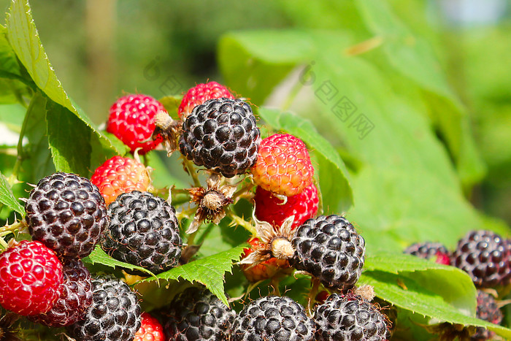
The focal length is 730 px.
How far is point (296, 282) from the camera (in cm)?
15.9
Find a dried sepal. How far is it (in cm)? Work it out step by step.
Pixel: (210, 201)
Endpoints: (190, 233), (221, 178)
Size in pixels = √((221 − 190)² + (233 − 178)²) = 63 px
True size ≈ 1.3 cm
Distance from the camera = focal length × true size / size in pixels = 730 × 1.3 / 63 = 15.1 cm
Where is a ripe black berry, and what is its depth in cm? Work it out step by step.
Pixel: (66, 214)
Endpoints: (41, 179), (93, 249)
Size in pixels = √((93 − 41)² + (249 − 179)²) = 87 px
True size ≈ 1.6 cm
Distance from the camera = focal length × true size / size in pixels = 730 × 1.6 / 87 = 13.4 cm
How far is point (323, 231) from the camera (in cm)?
14.8
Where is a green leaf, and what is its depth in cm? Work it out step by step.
Pixel: (430, 277)
Endpoints: (369, 255), (475, 296)
Size in pixels = √((475 − 369)² + (296 − 255)²) = 114 px
True size ≈ 2.6 cm
Distance from the camera = focal length × true size / size in pixels = 730 × 2.6 / 114 = 16.6 cm
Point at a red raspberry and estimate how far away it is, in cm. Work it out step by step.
Pixel: (283, 165)
Endpoints: (271, 135), (294, 195)
Size in pixels = √((294 − 271)² + (195 − 135)²) = 64 px
True size ≈ 1.4 cm
Distance from the camera = focal length × true size / size in pixels = 730 × 1.4 / 64 = 16.0 cm
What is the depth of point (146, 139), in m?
0.170
